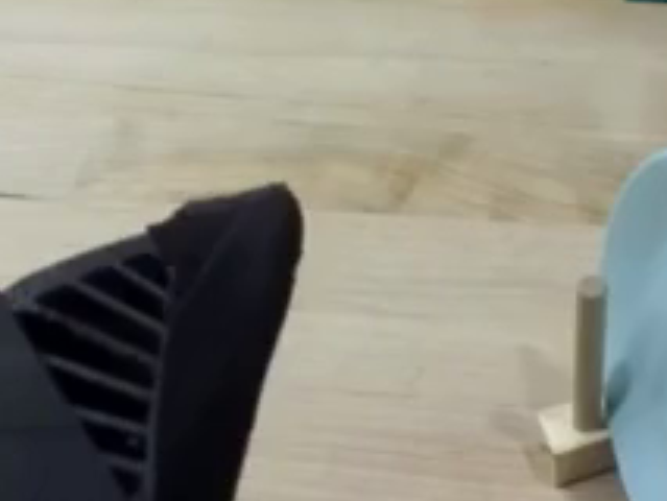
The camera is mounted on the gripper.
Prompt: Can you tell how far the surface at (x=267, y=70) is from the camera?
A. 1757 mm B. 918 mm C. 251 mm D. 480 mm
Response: D

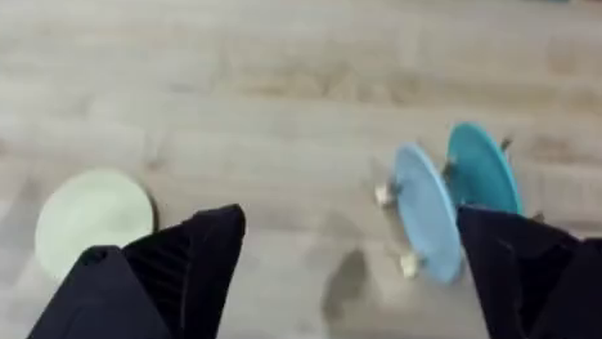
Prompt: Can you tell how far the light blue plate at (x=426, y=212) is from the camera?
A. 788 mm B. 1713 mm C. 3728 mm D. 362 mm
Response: D

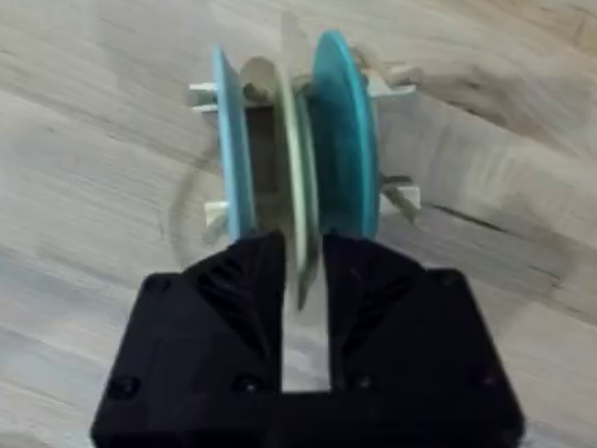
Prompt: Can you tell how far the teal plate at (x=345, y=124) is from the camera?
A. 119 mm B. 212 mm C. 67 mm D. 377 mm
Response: B

